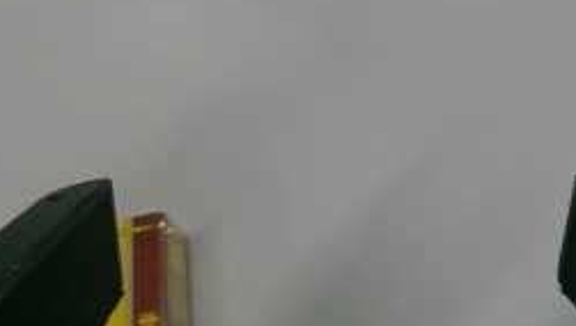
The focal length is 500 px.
Less than 10 centimetres between the lens and the surface at 161,134?
Answer:
No.
Guess how far the surface at 558,166 is from the lens. Answer in cm.
Answer:
16.9
Can you tell how far the surface at 432,19 is from the camera? Answer in cm.
Answer:
20.7
Which is farther out, the surface at 448,12 or the surface at 35,17?
Answer:
surface at 35,17
